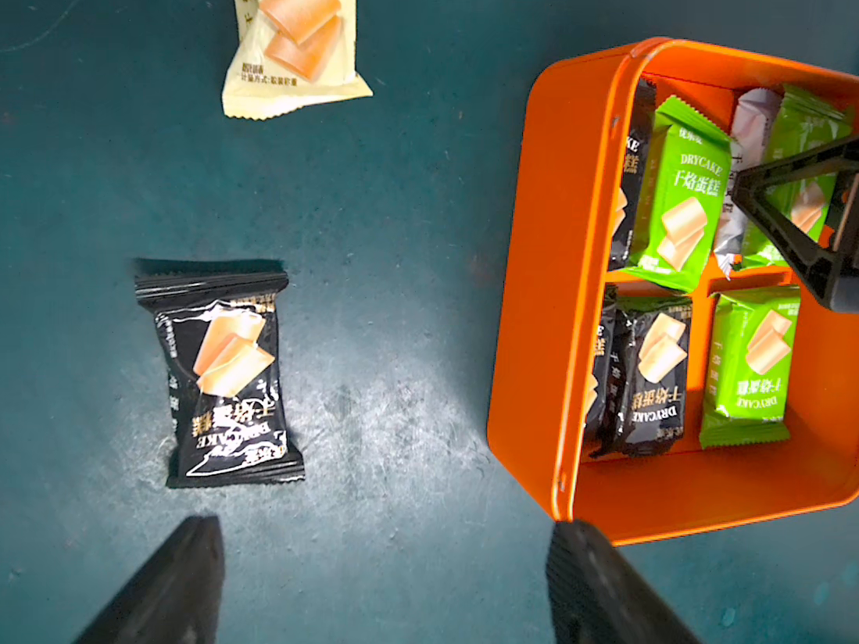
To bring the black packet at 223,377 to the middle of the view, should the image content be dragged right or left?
Right.

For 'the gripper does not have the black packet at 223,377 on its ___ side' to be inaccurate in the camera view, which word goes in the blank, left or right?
Left.

